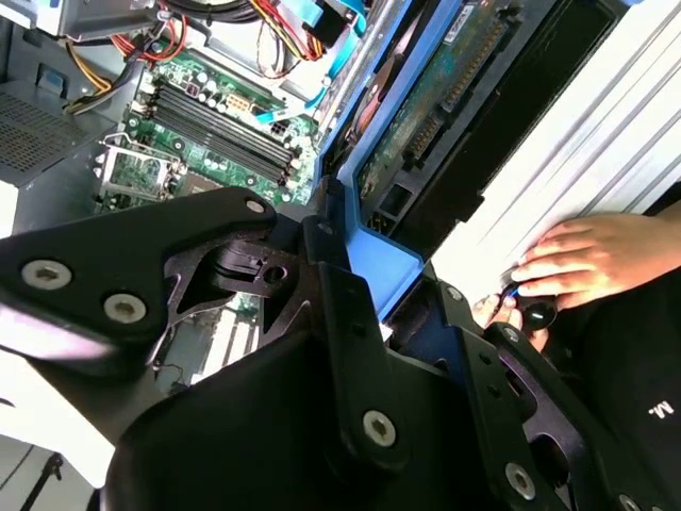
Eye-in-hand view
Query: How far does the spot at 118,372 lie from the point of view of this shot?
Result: 6.6 centimeters.
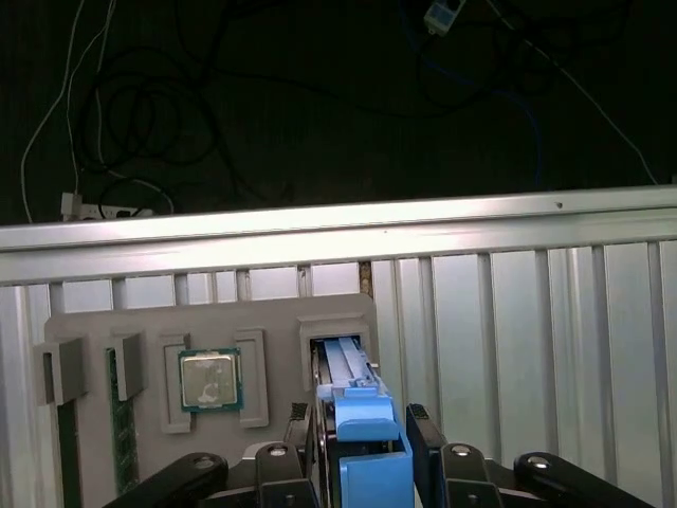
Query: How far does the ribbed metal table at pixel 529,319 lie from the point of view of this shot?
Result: 28.0 centimeters.
